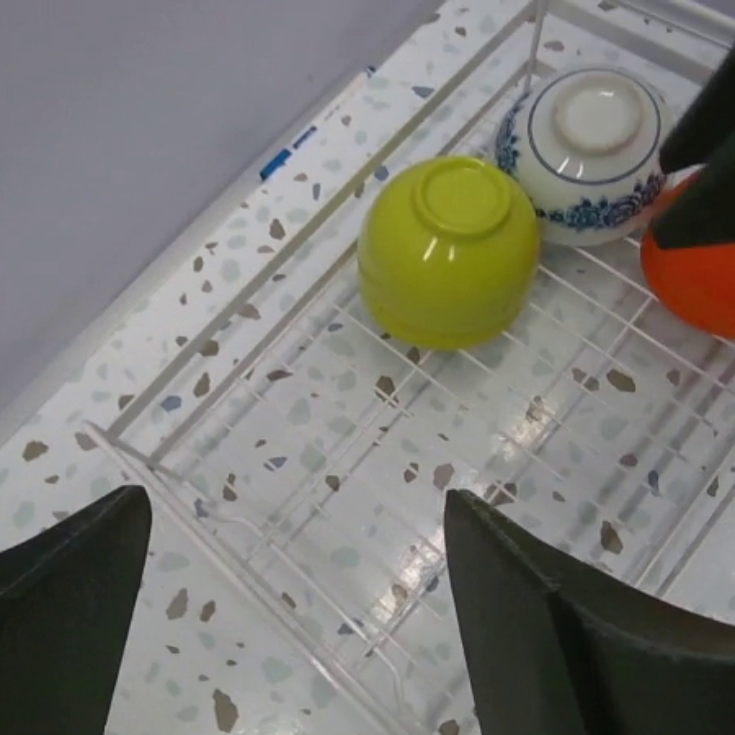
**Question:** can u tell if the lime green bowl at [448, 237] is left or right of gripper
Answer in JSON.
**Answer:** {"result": "right"}

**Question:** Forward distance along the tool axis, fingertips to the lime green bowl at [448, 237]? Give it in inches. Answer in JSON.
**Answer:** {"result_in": 8.3}

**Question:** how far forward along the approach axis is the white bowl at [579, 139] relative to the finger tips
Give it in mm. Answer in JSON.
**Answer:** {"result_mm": 273}

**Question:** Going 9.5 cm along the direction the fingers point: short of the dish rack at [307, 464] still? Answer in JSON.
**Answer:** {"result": true}

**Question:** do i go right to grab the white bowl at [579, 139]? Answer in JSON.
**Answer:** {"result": true}

